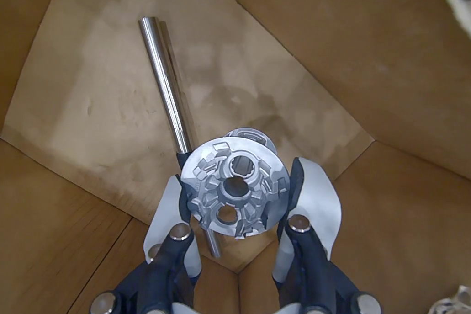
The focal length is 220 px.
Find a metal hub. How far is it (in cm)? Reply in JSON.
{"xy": [234, 191], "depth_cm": 10.3}
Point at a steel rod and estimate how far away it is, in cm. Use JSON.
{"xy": [166, 80], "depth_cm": 16.8}
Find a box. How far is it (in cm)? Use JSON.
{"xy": [418, 39], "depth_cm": 6.2}
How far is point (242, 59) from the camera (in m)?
0.174
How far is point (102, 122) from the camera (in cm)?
18.7
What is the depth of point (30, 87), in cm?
17.2
